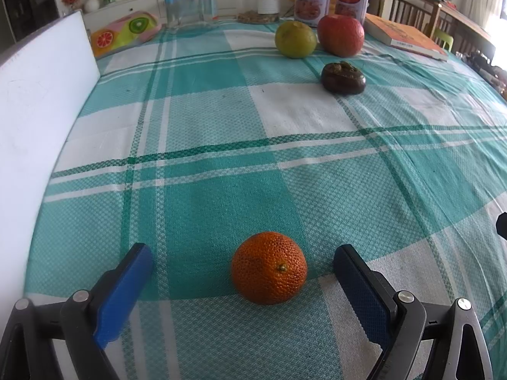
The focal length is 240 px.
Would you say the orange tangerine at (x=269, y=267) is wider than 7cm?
no
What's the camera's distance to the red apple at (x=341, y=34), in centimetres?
23.6cm
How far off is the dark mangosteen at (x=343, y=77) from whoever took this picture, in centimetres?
18.9cm
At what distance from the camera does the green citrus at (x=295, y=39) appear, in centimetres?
22.8cm
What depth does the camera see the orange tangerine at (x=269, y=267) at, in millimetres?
86mm
